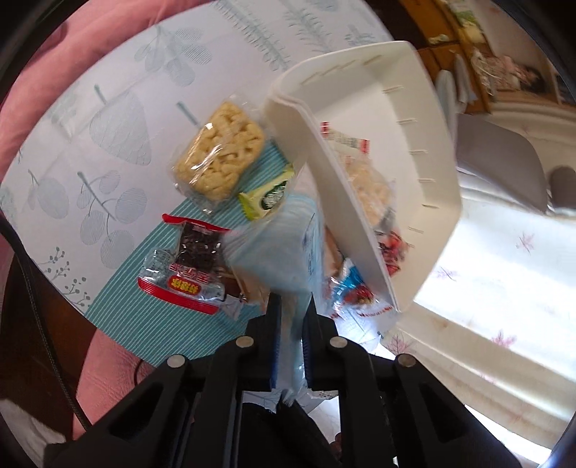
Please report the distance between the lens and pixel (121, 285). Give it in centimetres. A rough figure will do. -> around 18 centimetres
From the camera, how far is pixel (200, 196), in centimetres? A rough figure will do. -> around 20 centimetres
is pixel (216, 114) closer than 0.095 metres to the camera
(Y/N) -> N
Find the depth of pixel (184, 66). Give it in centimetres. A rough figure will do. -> around 15 centimetres
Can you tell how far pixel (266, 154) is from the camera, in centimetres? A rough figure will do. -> around 22 centimetres
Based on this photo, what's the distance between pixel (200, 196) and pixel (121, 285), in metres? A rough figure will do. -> around 0.13 metres
